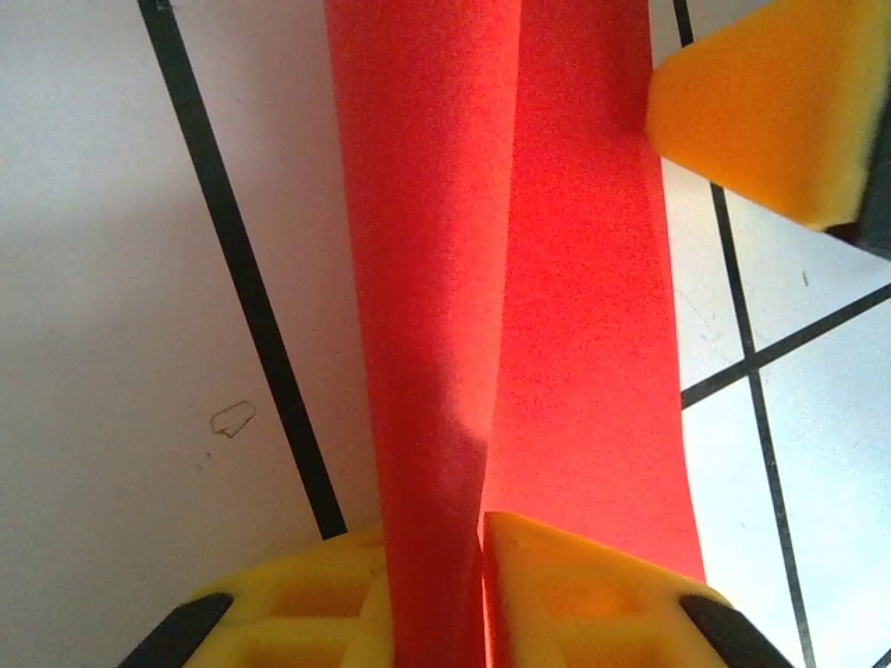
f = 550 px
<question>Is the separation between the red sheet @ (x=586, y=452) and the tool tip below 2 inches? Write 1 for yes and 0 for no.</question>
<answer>1</answer>
